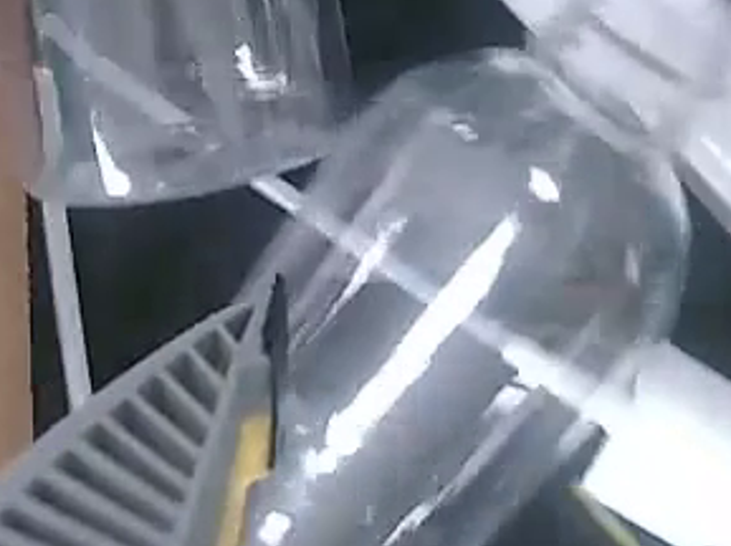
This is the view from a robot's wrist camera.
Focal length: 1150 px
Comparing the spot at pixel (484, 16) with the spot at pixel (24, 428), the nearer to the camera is the spot at pixel (484, 16).
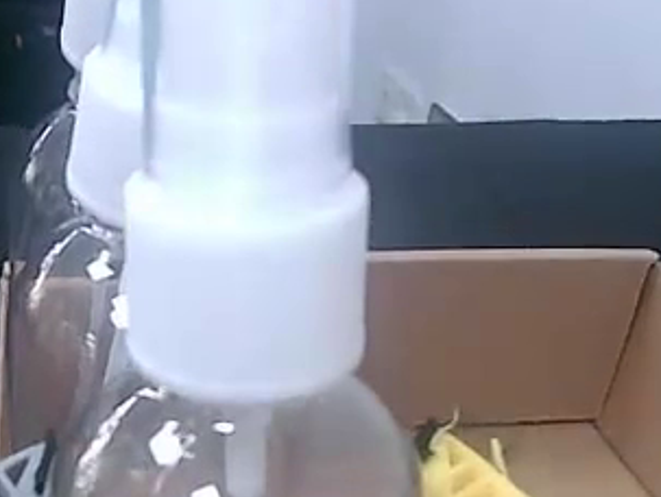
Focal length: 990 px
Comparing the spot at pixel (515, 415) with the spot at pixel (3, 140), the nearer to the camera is the spot at pixel (515, 415).
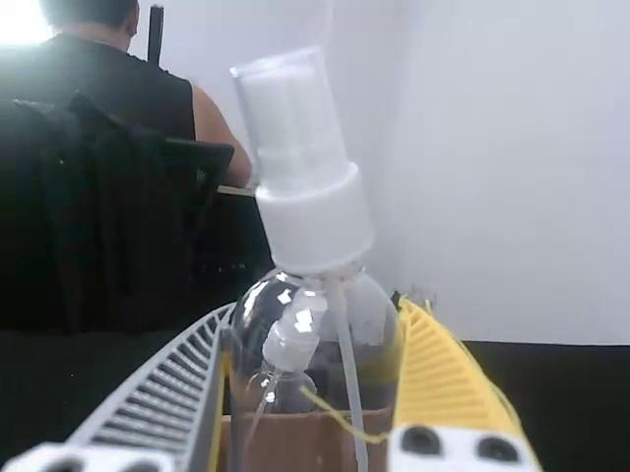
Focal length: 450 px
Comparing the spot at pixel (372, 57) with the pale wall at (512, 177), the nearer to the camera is the pale wall at (512, 177).
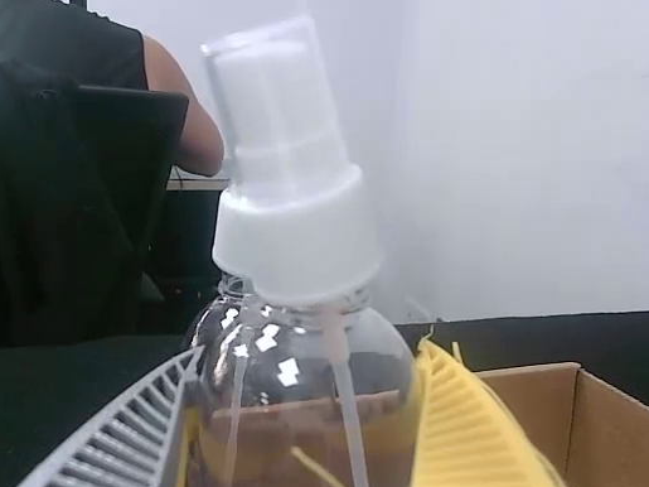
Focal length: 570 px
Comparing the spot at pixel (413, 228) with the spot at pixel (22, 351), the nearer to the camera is the spot at pixel (22, 351).
